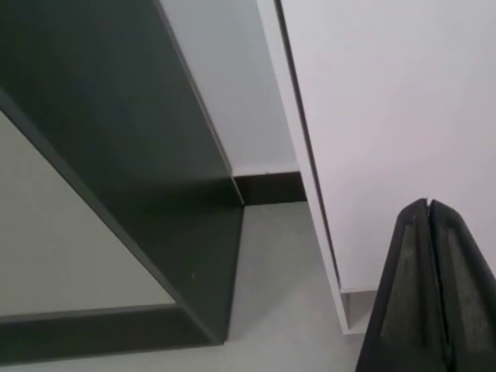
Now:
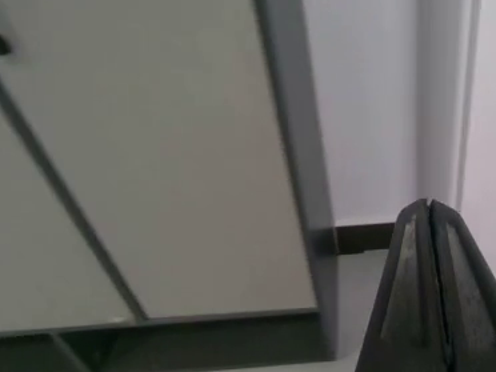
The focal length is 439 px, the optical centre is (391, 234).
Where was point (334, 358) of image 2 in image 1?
[223, 340]
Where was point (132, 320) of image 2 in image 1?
out of view
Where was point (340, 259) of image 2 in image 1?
[246, 211]
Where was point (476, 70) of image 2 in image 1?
[296, 21]
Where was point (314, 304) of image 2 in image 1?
[172, 300]
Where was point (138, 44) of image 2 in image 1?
out of view
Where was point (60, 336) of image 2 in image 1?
out of view
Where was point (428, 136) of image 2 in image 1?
hidden
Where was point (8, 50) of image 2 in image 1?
out of view
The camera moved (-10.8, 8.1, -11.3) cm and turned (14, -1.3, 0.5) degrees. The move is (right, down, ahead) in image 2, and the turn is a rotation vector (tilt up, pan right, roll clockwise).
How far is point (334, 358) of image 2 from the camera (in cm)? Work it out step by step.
In image 1: (223, 340)
Lens distortion: small
With the camera's turn undone = (223, 340) rotated by (-14, 1.3, -0.5) degrees = (220, 463)
Parallax in x = 220 - 334 = -114 px
Pixels from centre = 220 - 391 = -171 px
Depth = (focal length * move right - pixels from centre * move ahead) / parallax = (439 * (-10.8) - (-171) * (-11.3)) / (-114) = (-4741.2 - 1932.3) / (-114) = -6673.5 / (-114) = 58.5 cm
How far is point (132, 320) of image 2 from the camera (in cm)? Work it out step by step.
In image 1: out of view, so can't triangulate
Depth by eye ≈ 49.3 cm
